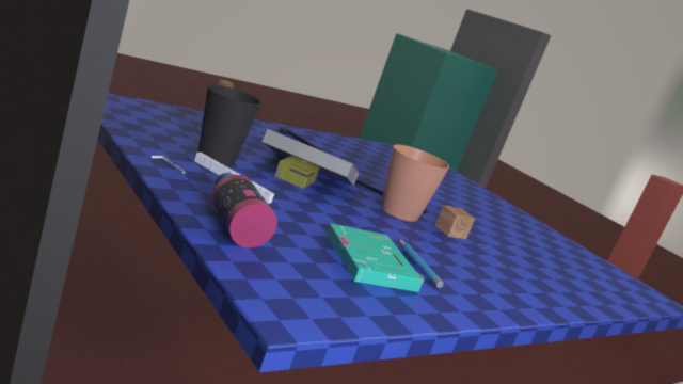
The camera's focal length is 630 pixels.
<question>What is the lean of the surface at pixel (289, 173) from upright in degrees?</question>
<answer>1°</answer>
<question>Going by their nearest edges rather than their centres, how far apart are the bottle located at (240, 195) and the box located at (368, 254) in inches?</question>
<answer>4 inches</answer>
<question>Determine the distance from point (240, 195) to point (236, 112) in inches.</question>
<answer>10 inches</answer>
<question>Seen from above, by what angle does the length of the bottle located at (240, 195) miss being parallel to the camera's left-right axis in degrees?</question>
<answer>65°</answer>
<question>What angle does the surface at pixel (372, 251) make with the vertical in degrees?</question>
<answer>90°</answer>
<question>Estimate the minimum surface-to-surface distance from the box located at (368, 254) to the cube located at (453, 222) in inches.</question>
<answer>7 inches</answer>
